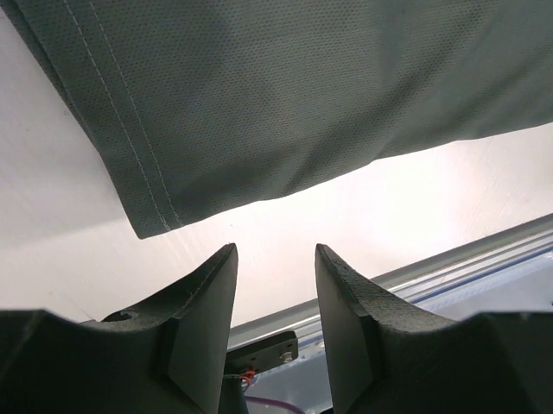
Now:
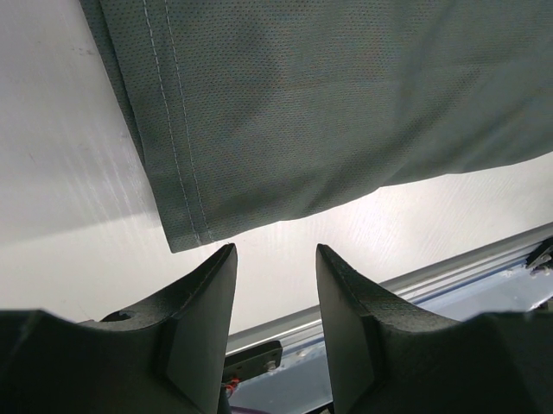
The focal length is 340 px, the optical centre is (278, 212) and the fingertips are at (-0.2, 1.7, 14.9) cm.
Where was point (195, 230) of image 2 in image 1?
[160, 213]
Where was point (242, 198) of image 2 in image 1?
[211, 177]
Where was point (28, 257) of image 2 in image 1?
out of view
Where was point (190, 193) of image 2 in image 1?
[150, 173]
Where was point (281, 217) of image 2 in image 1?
[258, 197]
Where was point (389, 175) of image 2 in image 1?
[383, 144]
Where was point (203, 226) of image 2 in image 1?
[168, 209]
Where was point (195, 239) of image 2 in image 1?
[162, 223]
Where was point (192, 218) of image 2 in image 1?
[155, 200]
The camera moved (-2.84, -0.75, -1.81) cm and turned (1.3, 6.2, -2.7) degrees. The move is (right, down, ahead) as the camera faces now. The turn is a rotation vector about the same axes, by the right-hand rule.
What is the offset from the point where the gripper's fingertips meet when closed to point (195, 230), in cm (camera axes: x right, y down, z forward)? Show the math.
In image 1: (160, 213)
Lens distortion: small
Without the rotation = (160, 213) rotated by (-1.3, -6.2, 2.7) degrees = (117, 214)
Disparity in x = 117 - 195 = -78 px
Pixels from centre = 117 - 278 = -161 px
Depth = (focal length · move right - pixels from centre · move ahead) / disparity = (340 · (-2.84) - (-161) · (-1.81)) / (-78) = (-965.6 - 291.41) / (-78) = -1257.01 / (-78) = 16.1 cm
Right of the camera = (x - centre x) · depth / focal length = (195 - 278) · 16.1 / 340 = -3.9 cm
Down from the camera = (y - centre y) · depth / focal length = (230 - 212) · 16.1 / 340 = 0.9 cm
Offset = (right, down, depth) - fingertips = (-3.9, 0.9, 16.1) - (-0.2, 1.7, 14.9) = (-3.7, -0.8, 1.2) cm
Would the fingertips close on that exact spot? maybe
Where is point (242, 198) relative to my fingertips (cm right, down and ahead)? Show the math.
In image 1: (211, 177)
Lens distortion: small
Without the rotation = (211, 177) rotated by (-1.3, -6.2, 2.7) degrees = (174, 180)
Disparity in x = 174 - 242 = -68 px
Pixels from centre = 174 - 278 = -104 px
Depth = (focal length · move right - pixels from centre · move ahead) / disparity = (340 · (-2.84) - (-104) · (-1.81)) / (-68) = (-965.6 - 188.24) / (-68) = -1153.84 / (-68) = 17.0 cm
Right of the camera = (x - centre x) · depth / focal length = (242 - 278) · 17.0 / 340 = -1.8 cm
Down from the camera = (y - centre y) · depth / focal length = (198 - 212) · 17.0 / 340 = -0.7 cm
Offset = (right, down, depth) - fingertips = (-1.8, -0.7, 17.0) - (-0.2, 1.7, 14.9) = (-1.6, -2.4, 2.1) cm
Would the fingertips close on that exact spot? no
